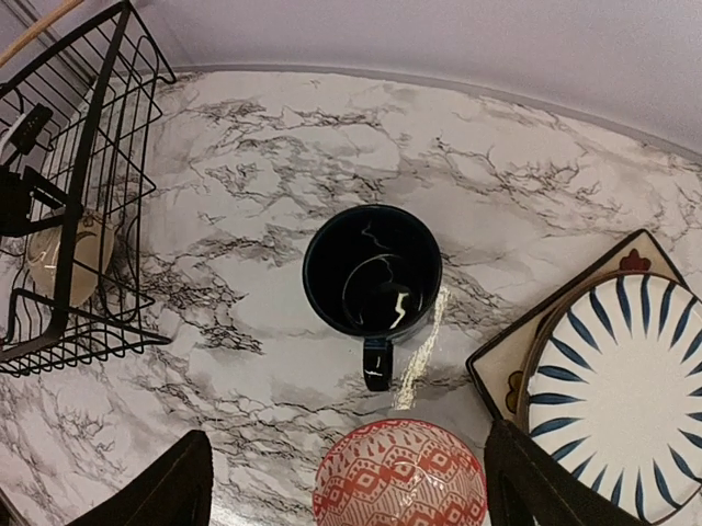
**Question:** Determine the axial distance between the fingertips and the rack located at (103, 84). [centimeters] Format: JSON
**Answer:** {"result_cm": 27.3}

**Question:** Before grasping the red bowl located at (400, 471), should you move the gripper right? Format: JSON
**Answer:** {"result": true}

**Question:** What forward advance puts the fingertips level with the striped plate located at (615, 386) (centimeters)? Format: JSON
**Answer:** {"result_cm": 9.7}

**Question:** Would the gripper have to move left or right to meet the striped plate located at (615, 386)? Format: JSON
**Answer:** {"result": "right"}

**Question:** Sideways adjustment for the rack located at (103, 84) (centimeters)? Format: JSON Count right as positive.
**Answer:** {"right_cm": -22.9}

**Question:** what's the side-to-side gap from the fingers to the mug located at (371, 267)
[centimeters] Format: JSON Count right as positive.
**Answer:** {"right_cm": 2.5}

